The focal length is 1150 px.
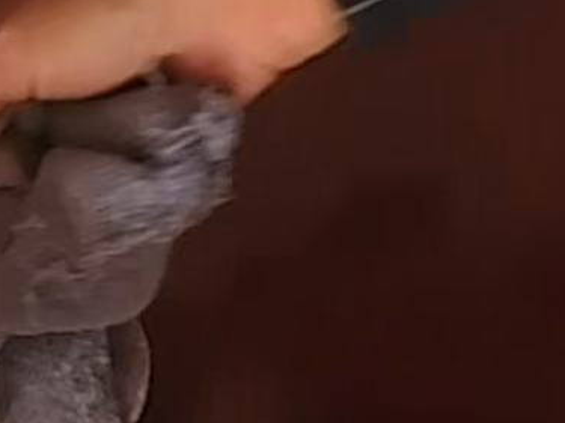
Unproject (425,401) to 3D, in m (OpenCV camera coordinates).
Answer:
(0.091, 0.121, 0.739)

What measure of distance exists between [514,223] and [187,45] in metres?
0.484

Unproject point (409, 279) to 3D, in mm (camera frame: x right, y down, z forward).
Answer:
(83, 45, 761)

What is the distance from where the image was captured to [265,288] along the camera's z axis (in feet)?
2.528

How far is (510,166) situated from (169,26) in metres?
0.490

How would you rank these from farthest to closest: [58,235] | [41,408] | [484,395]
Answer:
[484,395] > [41,408] > [58,235]

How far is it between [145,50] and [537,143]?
1.609 feet

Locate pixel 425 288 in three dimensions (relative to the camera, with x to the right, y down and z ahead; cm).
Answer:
(9.3, 5.0, 75.8)

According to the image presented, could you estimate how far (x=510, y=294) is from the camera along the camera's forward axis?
74.6 cm

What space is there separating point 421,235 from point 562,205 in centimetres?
9.2

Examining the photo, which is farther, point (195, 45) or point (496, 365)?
point (496, 365)

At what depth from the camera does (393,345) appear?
2.472 ft

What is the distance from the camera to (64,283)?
285 mm

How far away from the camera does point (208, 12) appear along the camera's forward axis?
0.968 feet

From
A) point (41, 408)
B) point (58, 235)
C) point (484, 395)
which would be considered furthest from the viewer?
point (484, 395)

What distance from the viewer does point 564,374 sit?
72.4 centimetres

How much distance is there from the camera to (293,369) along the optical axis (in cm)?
75.8

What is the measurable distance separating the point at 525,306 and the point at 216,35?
1.591 ft

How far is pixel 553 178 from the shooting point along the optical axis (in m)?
0.747

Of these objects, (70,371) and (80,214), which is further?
(70,371)

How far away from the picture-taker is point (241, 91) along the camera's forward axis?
1.043ft

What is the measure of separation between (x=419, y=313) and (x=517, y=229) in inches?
3.27

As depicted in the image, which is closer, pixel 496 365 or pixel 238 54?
pixel 238 54
